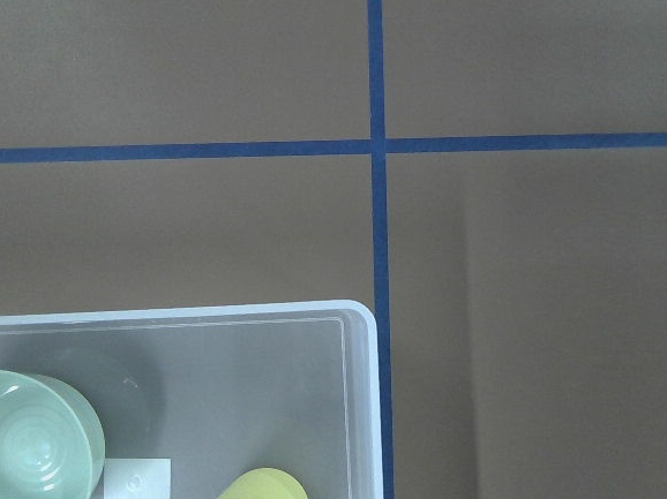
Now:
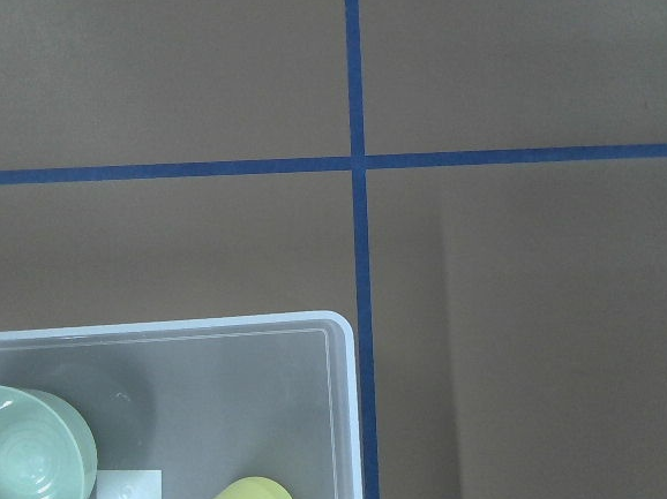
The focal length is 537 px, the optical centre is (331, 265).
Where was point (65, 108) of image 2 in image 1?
[74, 84]
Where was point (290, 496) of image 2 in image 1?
[302, 488]
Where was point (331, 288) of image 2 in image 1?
[348, 276]
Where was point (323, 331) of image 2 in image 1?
[339, 320]
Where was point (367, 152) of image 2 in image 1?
[387, 136]
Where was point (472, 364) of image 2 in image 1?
[492, 357]
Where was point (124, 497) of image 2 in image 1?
[132, 486]
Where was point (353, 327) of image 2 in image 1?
[375, 317]
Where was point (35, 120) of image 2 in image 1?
[42, 96]
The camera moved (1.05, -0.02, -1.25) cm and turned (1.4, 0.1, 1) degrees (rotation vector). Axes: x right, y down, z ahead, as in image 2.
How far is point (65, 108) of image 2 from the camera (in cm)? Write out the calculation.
In image 1: (74, 84)
Lens distortion: small
Without the rotation = (74, 84) rotated by (-1.4, -0.1, -1) degrees = (72, 103)
Parallax in x = 72 - 65 = 7 px, too small to triangulate
Depth by eye ≈ 38.1 cm
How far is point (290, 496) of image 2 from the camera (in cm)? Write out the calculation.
In image 1: (302, 488)
Lens distortion: small
Without the rotation = (302, 488) rotated by (-1.4, -0.1, -1) degrees = (305, 504)
Parallax in x = 305 - 290 = 15 px
Pixels from centre = 305 - 331 = -26 px
Depth = (focal length · move right - pixels from centre · move ahead) / parallax = (537 · 1.05 - (-26) · (-1.25)) / 15 = (563.85 - 32.5) / 15 = 531.35 / 15 = 35.4 cm
